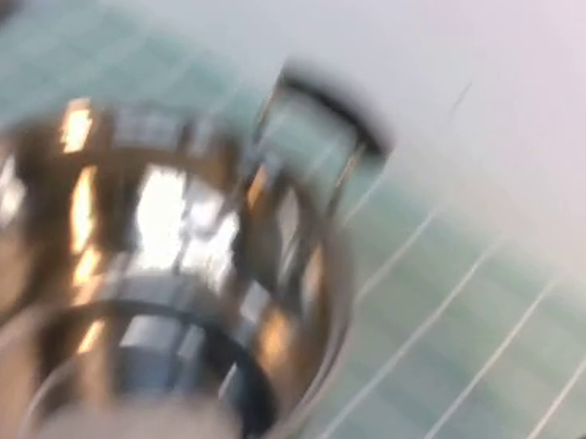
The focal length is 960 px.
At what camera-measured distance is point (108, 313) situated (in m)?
0.59

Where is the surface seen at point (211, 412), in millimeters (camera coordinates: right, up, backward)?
(-48, -114, -567)

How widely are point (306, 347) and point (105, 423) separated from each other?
130 mm

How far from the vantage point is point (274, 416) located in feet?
1.80

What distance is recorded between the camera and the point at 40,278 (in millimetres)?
572

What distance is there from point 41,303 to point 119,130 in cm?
11.8

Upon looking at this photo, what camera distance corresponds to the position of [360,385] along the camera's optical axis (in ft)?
2.04

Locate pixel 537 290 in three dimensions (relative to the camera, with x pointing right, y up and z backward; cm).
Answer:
(17.7, -5.2, -68.8)

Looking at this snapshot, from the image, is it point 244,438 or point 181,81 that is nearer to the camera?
point 244,438

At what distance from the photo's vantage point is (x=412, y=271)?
2.269 feet

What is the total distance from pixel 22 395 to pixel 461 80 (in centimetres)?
32.9

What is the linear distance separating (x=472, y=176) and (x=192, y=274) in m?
0.21

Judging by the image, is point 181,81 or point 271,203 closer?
point 271,203

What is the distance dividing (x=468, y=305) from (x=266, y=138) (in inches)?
7.66

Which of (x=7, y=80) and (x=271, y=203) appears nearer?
(x=271, y=203)

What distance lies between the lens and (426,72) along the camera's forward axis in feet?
2.07

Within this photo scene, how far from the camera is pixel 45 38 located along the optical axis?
0.78 metres

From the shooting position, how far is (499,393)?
0.62 metres

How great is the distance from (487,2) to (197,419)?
0.30 metres

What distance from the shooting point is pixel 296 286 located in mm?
542

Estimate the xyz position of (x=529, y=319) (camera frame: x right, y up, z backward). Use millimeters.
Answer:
(167, -71, -670)
